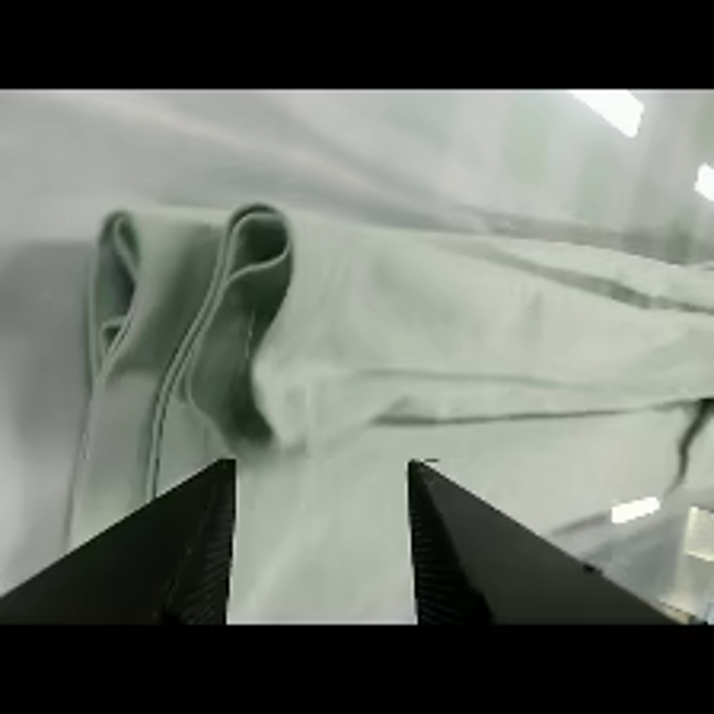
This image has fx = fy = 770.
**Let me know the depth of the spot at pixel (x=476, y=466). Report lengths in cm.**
33.4 centimeters.

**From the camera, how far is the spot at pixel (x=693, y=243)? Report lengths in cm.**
49.5 centimeters.

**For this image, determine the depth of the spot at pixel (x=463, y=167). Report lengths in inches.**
11.0 inches.

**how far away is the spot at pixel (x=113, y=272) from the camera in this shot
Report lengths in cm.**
17.9 centimeters.

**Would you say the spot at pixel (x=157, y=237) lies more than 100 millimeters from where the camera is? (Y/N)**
Y.

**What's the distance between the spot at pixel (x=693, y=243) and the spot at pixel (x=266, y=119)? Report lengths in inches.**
15.2 inches.

